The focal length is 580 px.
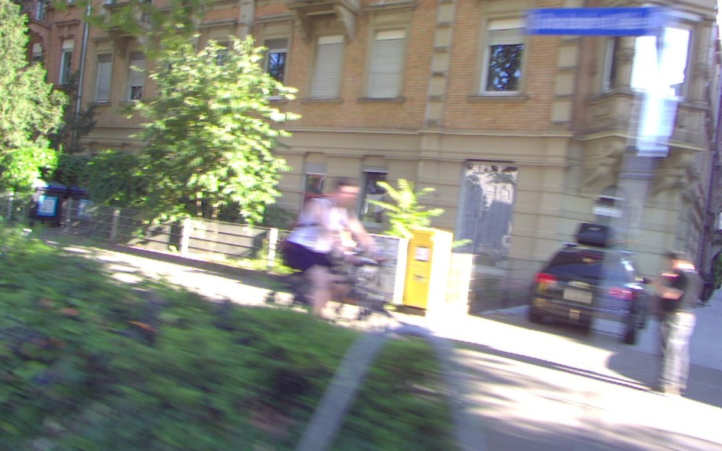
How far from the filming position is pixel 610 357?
7.67m

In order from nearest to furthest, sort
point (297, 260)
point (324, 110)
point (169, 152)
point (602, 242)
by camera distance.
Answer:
point (297, 260)
point (602, 242)
point (169, 152)
point (324, 110)

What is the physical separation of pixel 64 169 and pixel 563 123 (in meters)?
15.3

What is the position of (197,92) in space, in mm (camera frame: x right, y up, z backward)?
(-3487, 2722, -12520)

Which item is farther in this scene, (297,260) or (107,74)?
(107,74)

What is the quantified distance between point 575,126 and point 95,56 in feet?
67.2

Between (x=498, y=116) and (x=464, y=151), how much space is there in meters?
1.24

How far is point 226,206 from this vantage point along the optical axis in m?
15.2

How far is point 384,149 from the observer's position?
17.3m

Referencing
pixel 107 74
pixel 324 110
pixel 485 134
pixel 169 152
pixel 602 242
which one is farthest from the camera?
pixel 107 74

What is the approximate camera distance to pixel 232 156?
40.4ft

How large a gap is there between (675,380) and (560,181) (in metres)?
8.37

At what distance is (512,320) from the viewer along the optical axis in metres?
9.98

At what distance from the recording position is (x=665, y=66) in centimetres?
284

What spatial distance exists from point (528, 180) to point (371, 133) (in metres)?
4.99

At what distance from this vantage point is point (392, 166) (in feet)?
56.1

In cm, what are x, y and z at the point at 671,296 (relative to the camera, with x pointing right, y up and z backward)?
(350, -77, -652)

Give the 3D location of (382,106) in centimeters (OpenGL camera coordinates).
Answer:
(66, 342, -1747)

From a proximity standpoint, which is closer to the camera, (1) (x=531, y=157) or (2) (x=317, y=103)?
(1) (x=531, y=157)

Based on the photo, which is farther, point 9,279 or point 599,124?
point 599,124

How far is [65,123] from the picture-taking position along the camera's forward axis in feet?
72.3

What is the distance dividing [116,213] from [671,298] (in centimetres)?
1211

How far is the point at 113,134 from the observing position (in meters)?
24.4
